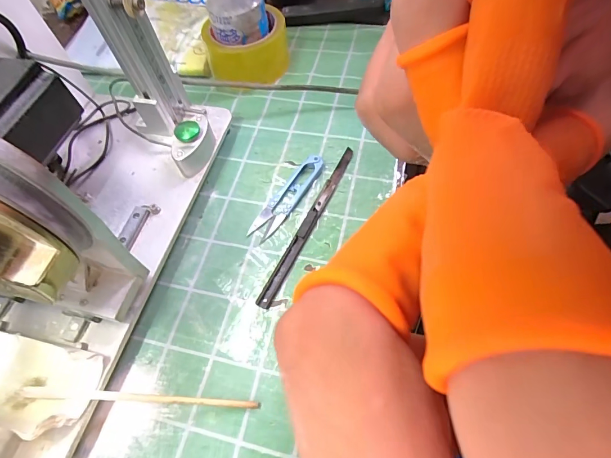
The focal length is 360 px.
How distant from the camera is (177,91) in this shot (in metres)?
0.369

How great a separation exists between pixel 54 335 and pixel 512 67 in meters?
0.327

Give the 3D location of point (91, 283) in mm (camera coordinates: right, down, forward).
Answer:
(-158, 41, 267)

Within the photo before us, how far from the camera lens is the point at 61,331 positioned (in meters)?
0.274

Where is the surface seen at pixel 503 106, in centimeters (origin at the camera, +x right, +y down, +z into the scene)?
(4.4, -2.7, 8.0)

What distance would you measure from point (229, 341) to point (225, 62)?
0.304m

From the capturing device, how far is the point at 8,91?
0.265 m

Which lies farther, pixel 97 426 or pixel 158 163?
pixel 158 163

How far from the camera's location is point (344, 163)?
0.358 metres

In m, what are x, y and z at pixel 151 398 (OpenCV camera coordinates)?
(-0.106, 0.116, 0.248)

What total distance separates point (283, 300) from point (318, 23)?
14.84 inches

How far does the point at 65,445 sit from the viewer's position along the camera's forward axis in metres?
0.234

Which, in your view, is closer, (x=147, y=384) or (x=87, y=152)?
(x=147, y=384)

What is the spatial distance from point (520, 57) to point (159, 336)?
0.965 ft

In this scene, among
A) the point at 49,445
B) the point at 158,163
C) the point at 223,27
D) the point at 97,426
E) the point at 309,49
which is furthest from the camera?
the point at 309,49

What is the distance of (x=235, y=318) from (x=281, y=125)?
0.214 metres

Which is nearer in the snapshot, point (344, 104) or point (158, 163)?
point (158, 163)

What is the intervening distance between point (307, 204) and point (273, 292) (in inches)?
3.66

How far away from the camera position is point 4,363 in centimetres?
26.5

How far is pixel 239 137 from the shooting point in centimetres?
39.1

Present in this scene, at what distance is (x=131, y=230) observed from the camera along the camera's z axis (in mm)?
309

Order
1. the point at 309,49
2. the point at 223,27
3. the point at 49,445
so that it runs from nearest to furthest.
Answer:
1. the point at 49,445
2. the point at 223,27
3. the point at 309,49

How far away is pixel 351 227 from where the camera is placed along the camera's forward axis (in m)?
0.325
